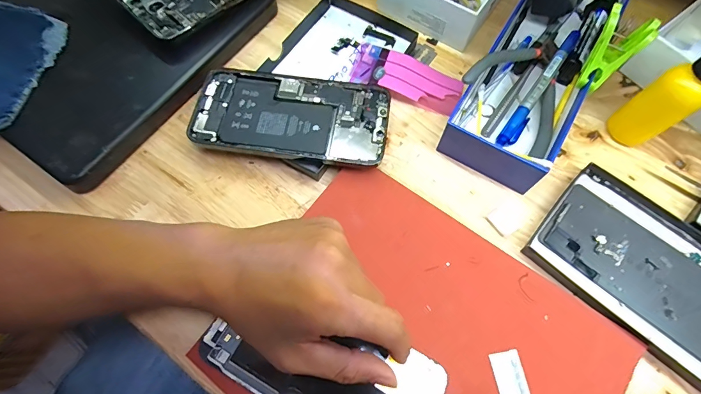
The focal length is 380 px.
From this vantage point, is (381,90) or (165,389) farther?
(165,389)

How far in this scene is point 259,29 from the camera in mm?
370

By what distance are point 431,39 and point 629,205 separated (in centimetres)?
22.7

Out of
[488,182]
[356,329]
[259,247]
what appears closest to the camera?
[356,329]

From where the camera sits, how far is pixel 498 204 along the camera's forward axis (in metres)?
0.312

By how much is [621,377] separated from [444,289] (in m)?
0.127

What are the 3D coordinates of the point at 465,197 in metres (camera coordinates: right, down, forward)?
(0.095, 0.000, 0.316)

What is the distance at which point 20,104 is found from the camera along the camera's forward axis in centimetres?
30.6

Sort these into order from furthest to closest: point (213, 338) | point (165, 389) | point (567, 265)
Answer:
point (165, 389) → point (567, 265) → point (213, 338)

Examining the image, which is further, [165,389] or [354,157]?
[165,389]

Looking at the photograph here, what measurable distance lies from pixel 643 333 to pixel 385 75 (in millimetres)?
280

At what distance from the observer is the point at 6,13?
34.3cm

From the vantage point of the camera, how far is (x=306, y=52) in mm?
367

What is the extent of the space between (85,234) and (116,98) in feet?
0.423

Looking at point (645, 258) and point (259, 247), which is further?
point (645, 258)

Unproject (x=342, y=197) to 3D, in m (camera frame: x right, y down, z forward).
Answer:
(-0.006, 0.000, 0.305)

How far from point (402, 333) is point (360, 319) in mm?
29

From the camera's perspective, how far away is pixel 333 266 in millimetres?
197

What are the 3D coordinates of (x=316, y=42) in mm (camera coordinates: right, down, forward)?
(-33, -150, 370)

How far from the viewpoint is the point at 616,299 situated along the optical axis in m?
0.283

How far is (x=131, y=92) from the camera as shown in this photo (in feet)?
1.049

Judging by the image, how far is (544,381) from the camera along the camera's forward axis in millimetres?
256

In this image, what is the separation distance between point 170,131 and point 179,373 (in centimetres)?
23.4
